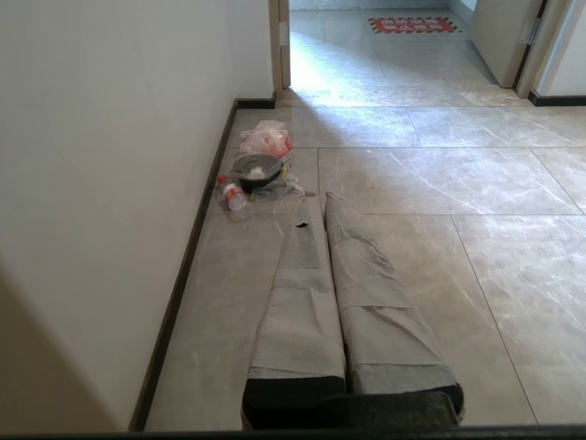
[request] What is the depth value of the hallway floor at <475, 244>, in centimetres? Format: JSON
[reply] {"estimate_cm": 114.4}
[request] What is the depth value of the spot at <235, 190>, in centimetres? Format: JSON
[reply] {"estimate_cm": 126.4}
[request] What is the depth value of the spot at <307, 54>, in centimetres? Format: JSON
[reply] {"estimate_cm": 246.1}
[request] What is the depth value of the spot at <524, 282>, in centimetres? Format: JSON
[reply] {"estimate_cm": 103.2}
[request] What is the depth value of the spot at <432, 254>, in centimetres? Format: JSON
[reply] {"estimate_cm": 111.6}
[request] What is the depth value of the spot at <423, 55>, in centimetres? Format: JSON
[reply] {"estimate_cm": 241.3}
